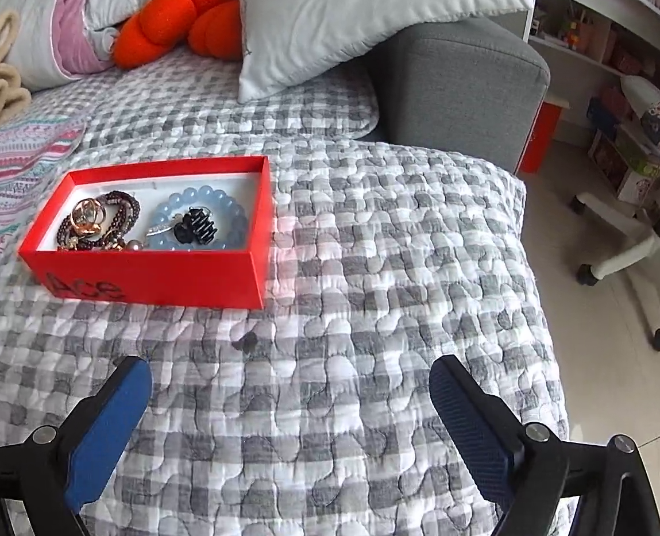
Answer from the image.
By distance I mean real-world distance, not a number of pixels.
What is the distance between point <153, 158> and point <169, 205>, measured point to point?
14.7 centimetres.
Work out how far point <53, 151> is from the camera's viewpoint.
39.5 centimetres.
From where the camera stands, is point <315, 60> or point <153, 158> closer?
Point <153, 158>.
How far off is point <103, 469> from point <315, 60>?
45.1 centimetres.
